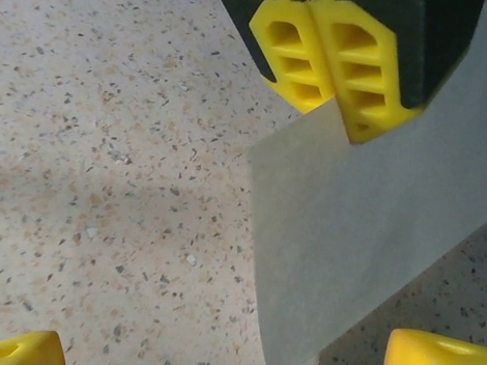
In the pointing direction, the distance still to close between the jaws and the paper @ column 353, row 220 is 2.3 inches.
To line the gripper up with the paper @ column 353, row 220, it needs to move 1.8 inches to the right.
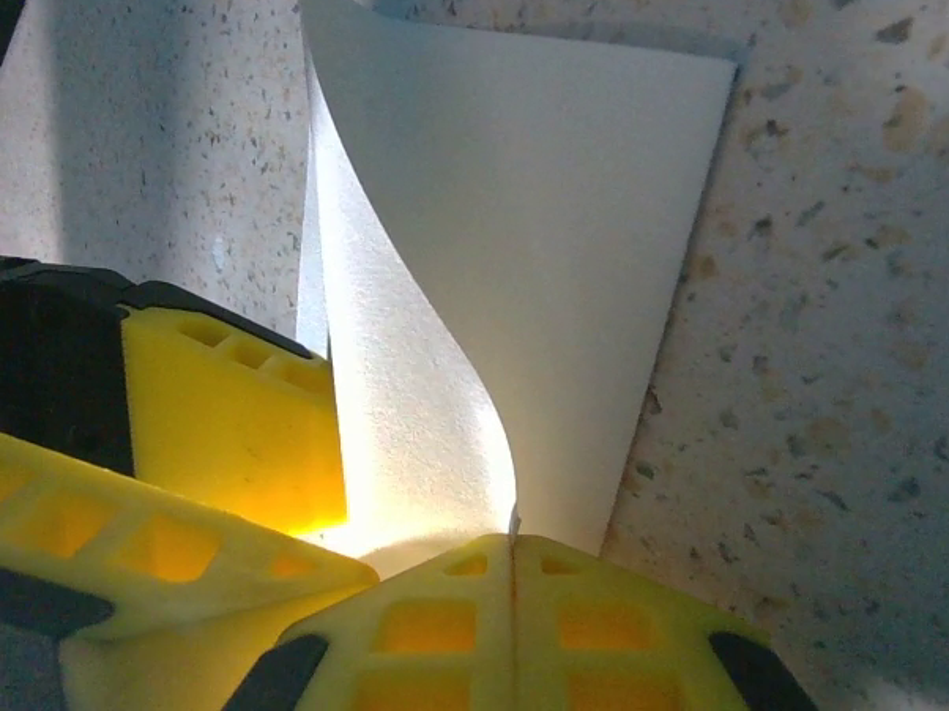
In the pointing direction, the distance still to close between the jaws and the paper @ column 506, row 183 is 1.0 inches.
